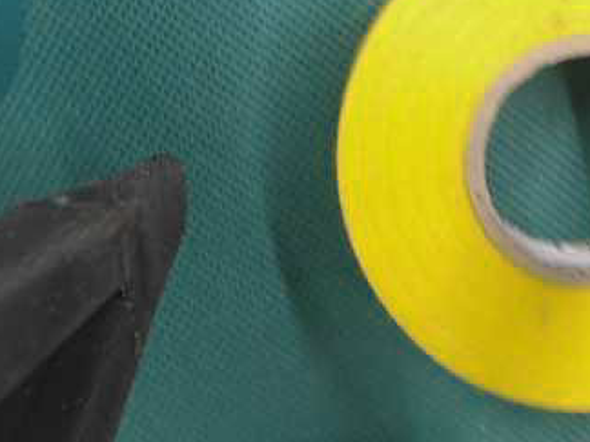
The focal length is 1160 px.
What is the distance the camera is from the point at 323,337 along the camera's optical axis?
19.6cm

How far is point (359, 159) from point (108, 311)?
47 mm

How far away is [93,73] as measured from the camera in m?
0.191

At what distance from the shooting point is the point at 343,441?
0.199 meters

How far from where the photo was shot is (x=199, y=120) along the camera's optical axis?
19.0cm

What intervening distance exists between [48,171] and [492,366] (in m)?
0.078

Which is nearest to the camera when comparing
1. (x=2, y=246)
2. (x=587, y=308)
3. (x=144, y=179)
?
(x=2, y=246)

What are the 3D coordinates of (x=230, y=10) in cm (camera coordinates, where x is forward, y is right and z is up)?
(18.7, -1.1, 3.4)

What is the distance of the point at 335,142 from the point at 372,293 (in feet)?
0.086

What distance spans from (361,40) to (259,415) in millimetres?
65

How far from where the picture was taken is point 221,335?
197 millimetres

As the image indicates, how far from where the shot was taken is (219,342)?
7.75 inches

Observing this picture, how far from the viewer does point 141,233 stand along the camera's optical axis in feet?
0.482

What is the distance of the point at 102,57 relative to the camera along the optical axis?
0.624 feet

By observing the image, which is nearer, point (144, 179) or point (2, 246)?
point (2, 246)

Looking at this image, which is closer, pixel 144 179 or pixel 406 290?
pixel 144 179

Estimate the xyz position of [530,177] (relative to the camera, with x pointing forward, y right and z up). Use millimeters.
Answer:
(187, 39, 7)

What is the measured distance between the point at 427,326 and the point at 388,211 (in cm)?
1.8

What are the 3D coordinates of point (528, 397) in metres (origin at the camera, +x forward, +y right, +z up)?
(0.175, 0.035, -0.027)

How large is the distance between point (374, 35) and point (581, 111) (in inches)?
1.57

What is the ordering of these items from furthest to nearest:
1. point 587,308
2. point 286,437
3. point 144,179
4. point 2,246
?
point 286,437
point 587,308
point 144,179
point 2,246

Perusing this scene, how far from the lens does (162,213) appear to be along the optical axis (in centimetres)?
15.7

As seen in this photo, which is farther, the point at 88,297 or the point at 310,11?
the point at 310,11
